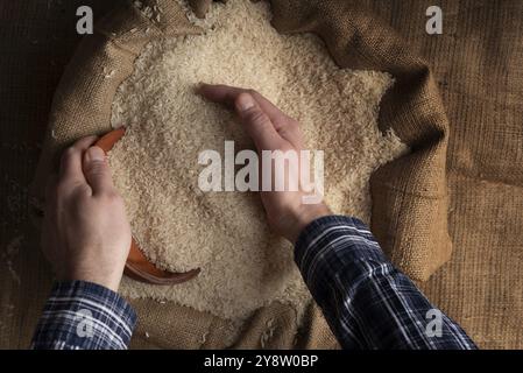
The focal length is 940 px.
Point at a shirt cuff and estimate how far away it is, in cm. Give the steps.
Location: (84, 318)
Opposite edges: (39, 322), (135, 317)
Apparent span = √((135 − 39)² + (322 − 317)²) = 96 px
Physical span ≈ 11.5 cm
Depth = focal length × physical span ÷ apparent span = 940 × 11.5 ÷ 96 = 112.6 cm
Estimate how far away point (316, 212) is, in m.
1.22
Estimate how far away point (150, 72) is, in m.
1.22
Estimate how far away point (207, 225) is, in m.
1.24
